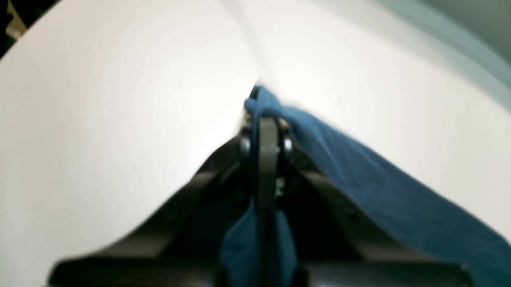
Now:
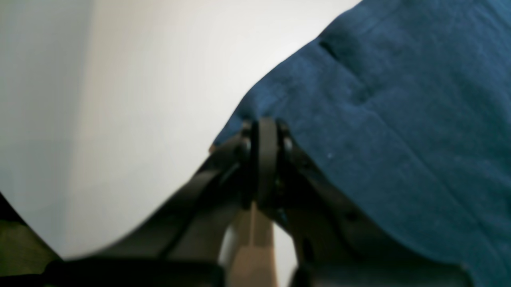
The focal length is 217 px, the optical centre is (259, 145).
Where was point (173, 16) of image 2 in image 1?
out of view
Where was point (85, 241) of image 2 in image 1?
out of view
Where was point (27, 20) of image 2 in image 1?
out of view
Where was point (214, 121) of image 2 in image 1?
out of view
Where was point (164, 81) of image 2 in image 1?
out of view
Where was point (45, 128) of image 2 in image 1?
out of view
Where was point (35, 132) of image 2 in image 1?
out of view
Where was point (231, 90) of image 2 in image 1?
out of view
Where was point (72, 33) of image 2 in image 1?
out of view
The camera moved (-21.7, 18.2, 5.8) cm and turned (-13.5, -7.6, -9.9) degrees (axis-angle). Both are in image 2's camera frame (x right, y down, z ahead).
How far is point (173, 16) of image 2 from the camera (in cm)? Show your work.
Match in image 1: out of view, so can't triangulate
Depth by eye ~ 12.8 cm
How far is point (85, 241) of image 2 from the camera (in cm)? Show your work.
Match in image 1: out of view, so can't triangulate
Depth by eye ~ 10.4 cm
